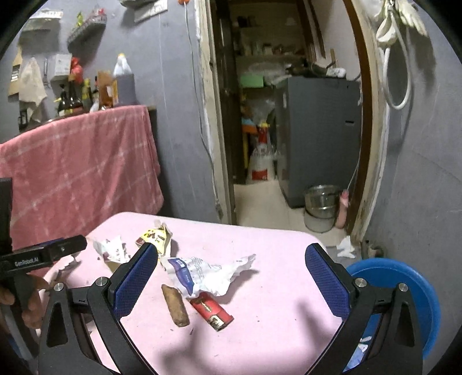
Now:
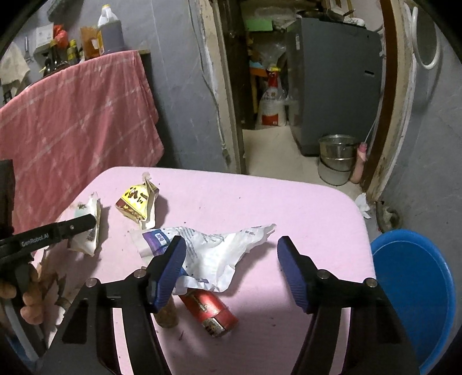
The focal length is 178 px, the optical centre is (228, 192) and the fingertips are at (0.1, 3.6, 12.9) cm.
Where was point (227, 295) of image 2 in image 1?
[225, 303]
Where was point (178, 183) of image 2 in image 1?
[185, 230]
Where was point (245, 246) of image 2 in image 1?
[236, 269]
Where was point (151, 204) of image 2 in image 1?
[167, 243]
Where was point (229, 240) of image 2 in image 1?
[225, 268]
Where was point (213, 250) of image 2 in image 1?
[214, 274]
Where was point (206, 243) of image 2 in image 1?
[210, 269]
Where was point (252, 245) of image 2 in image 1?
[240, 268]
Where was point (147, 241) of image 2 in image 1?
[172, 263]
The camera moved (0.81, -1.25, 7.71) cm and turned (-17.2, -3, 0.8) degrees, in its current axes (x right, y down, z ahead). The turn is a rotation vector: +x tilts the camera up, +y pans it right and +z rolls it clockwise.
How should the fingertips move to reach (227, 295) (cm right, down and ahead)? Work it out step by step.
In image 1: (225, 303)
Lens distortion: too large to triangulate
Estimated depth ~ 12.2 cm
Right of the camera ~ -0.1 cm
Down from the camera ~ 8.1 cm
Offset = (right, down, depth) - fingertips = (-0.1, 8.1, 12.2) - (0.1, 3.6, 12.9) = (-0.2, 4.5, -0.7) cm
Between the fingers? no
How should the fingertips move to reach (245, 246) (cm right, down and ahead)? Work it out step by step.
In image 1: (236, 269)
Lens distortion: too large to triangulate
Estimated depth ~ 11.8 cm
Right of the camera ~ 1.2 cm
Down from the camera ~ 3.8 cm
Offset = (right, down, depth) - fingertips = (1.2, 3.8, 11.8) - (0.1, 3.6, 12.9) = (1.1, 0.2, -1.1) cm
Between the fingers? yes
